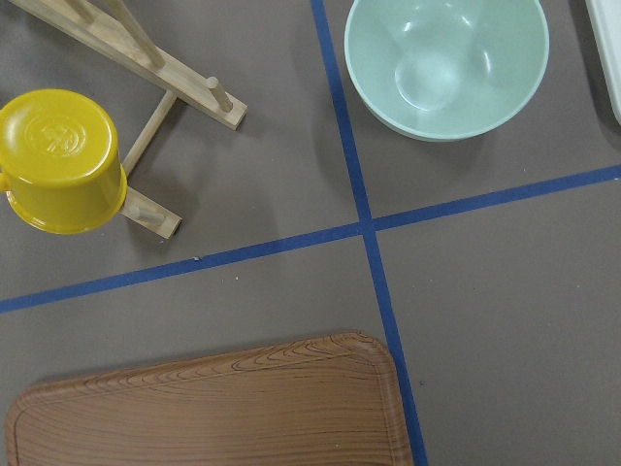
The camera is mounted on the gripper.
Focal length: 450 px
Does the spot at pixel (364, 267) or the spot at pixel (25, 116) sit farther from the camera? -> spot at pixel (364, 267)
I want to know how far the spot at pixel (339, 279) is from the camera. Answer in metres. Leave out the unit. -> 0.348
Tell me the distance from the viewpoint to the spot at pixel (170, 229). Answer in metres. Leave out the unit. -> 0.344
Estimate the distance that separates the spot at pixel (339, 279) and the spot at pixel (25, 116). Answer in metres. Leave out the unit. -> 0.231
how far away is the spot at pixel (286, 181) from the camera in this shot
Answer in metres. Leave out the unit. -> 0.358
